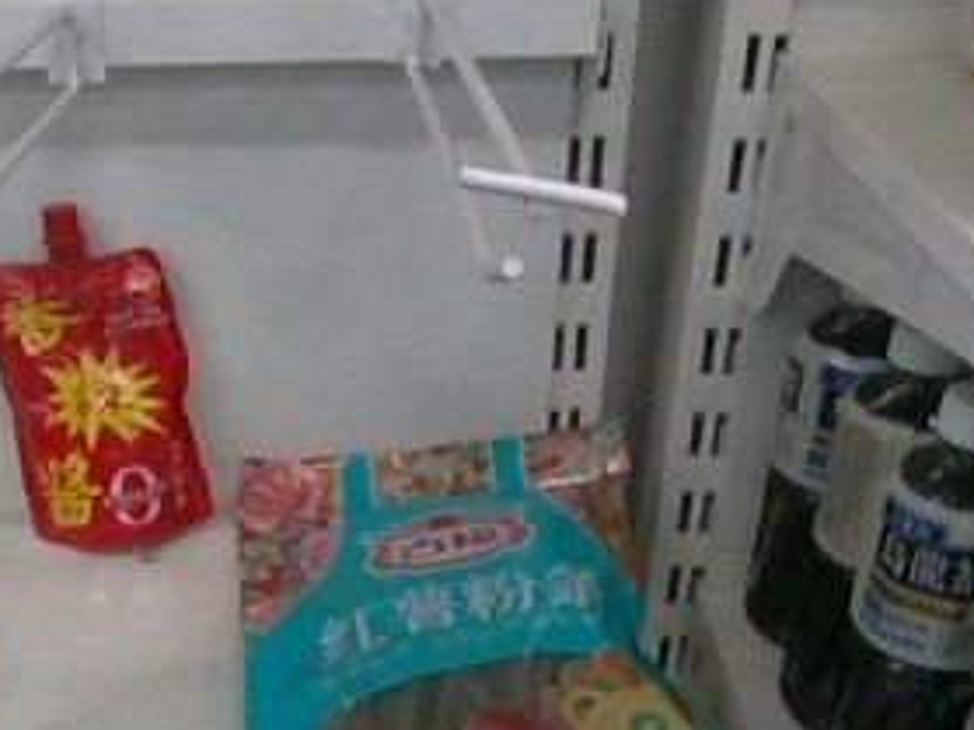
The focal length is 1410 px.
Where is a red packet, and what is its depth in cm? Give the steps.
Location: (85, 340)
Edges: (52, 208), (137, 547)
Size in pixels = sqrt((137 - 52)^2 + (547 - 208)^2) = 349 px
Actual size: about 17.5 cm
Depth = focal length * actual size / size in pixels = 1410 * 17.5 / 349 = 70.7 cm
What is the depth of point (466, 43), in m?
0.61
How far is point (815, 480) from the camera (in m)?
0.67
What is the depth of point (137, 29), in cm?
59.4
